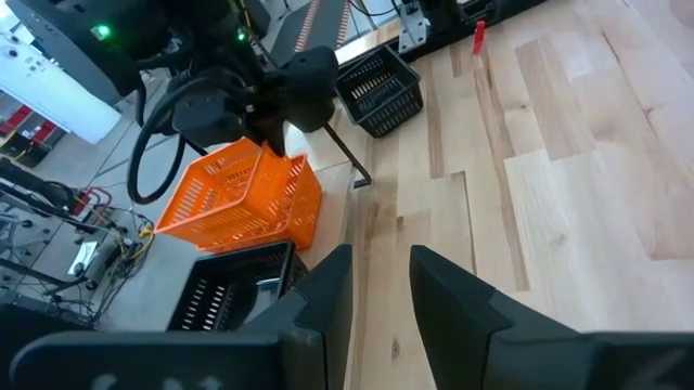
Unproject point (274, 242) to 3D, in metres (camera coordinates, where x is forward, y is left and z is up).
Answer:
(0.360, 0.077, -0.045)

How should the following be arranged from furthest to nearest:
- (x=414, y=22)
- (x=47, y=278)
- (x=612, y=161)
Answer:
(x=47, y=278)
(x=414, y=22)
(x=612, y=161)

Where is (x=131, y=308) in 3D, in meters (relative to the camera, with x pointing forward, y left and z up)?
(2.319, 1.455, -0.733)

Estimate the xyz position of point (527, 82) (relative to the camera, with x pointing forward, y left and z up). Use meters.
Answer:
(0.440, -0.224, 0.146)

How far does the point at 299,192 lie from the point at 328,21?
3146 mm

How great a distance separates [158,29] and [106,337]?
10.79 inches

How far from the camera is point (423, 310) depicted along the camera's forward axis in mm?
91

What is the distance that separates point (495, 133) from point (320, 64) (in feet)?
0.771

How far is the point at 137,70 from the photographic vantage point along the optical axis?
0.247 meters

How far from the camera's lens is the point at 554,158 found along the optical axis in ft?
1.183

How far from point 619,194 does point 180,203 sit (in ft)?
1.590

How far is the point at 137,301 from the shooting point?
2.340 m

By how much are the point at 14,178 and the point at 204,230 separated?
3.528 metres

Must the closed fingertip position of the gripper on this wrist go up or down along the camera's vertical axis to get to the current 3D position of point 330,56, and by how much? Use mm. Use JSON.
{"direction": "up", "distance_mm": 146}

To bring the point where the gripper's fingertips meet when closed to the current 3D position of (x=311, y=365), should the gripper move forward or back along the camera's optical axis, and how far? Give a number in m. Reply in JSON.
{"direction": "back", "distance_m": 0.061}

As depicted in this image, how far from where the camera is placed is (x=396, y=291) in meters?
0.373

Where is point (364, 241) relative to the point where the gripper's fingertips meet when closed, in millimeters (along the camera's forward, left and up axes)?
(327, -8, -34)

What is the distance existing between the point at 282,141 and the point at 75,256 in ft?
12.096

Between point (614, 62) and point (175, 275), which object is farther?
point (175, 275)

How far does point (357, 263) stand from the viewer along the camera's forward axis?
1.388 ft

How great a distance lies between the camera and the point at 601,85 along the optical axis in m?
0.380

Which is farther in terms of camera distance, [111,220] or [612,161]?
[111,220]

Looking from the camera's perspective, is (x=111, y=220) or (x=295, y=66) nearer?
(x=295, y=66)

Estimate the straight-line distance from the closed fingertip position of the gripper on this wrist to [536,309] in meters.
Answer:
0.245

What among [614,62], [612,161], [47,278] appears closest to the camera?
[612,161]

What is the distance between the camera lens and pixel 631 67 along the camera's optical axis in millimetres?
372

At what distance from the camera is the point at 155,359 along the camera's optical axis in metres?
0.035
